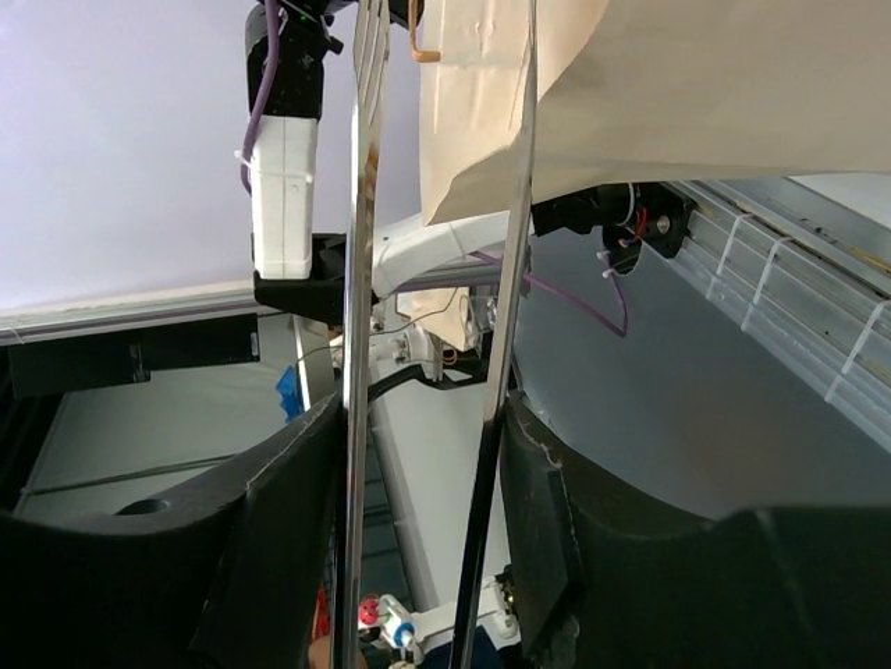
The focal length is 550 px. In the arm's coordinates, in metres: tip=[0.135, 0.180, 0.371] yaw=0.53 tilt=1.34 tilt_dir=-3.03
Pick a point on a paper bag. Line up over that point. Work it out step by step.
Paper bag: at (660, 89)
Spot straight below the gripper: right of the picture
Gap right in the picture ≈ -0.065 m
Gap up in the picture ≈ 0.075 m
Picture right, in the arm's axes = (cos(yaw), sin(yaw)) = (cos(0.53), sin(0.53)) = (0.863, 0.506)
Picture up, in the arm's axes = (-sin(yaw), cos(yaw)) = (-0.506, 0.863)
Move = gap right * picture right + gap up * picture up = -0.065 * (0.863, 0.506) + 0.075 * (-0.506, 0.863) = (-0.094, 0.032) m
New position = tip + move = (0.135, 0.180) + (-0.094, 0.032) = (0.041, 0.212) m
Length of the move = sqrt((-0.094)^2 + 0.032^2) = 0.099 m
Already lined up (within 0.02 m)? 0.099 >= 0.02, so no
